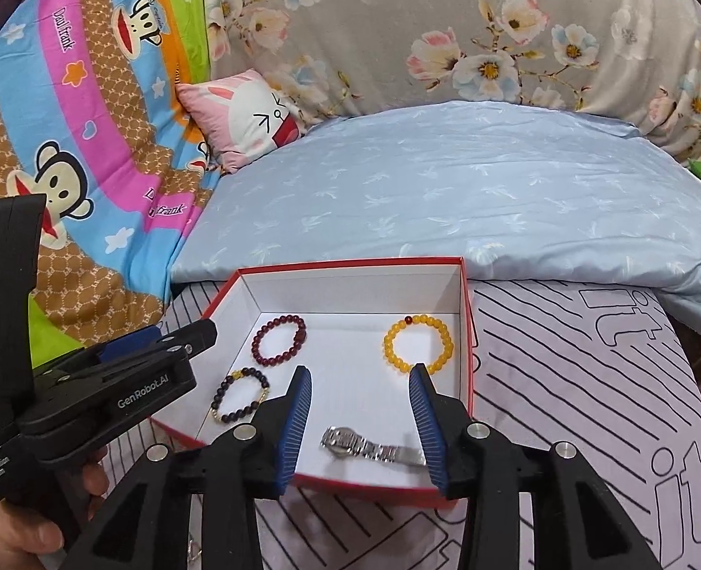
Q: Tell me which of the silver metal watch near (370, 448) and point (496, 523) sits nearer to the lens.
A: point (496, 523)
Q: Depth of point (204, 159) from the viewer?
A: 686mm
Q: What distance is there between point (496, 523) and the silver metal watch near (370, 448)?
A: 171mm
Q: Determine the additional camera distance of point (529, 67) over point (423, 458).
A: 462mm
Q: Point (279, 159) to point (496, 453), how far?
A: 826mm
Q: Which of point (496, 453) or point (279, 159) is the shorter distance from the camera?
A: point (496, 453)
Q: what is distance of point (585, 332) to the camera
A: 216mm
